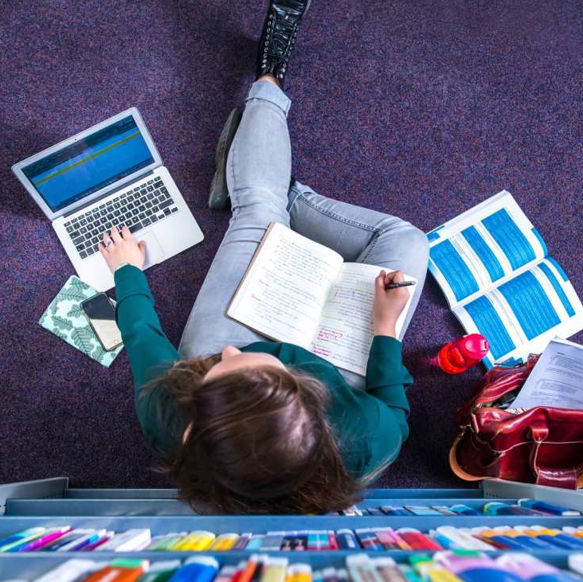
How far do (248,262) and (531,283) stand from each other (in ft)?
2.69

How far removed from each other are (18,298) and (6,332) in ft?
0.33

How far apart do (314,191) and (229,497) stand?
3.20ft

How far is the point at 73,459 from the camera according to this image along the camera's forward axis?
1552 mm

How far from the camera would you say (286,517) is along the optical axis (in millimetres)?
893

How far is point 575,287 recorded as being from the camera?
163 centimetres

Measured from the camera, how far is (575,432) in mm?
1300

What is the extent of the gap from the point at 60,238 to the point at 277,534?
1.06 m

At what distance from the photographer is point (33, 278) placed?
163 cm

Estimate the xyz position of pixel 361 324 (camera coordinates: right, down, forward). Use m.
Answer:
(0.16, 0.08, 1.31)

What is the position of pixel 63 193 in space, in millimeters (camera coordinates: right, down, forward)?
(-605, -260, 1527)

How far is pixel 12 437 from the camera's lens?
1.56 m

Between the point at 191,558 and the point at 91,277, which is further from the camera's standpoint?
the point at 91,277

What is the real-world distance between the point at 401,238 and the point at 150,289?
0.72m

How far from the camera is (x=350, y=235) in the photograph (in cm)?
146

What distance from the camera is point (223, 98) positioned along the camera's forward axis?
5.66 feet

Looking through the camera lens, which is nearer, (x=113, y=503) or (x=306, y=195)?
(x=113, y=503)

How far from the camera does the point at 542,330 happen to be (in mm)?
1564

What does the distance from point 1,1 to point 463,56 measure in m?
1.41

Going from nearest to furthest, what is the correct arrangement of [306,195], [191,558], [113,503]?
1. [191,558]
2. [113,503]
3. [306,195]

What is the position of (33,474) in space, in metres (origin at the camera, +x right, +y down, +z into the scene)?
(-0.70, 0.50, 1.55)

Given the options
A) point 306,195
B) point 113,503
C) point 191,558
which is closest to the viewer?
point 191,558
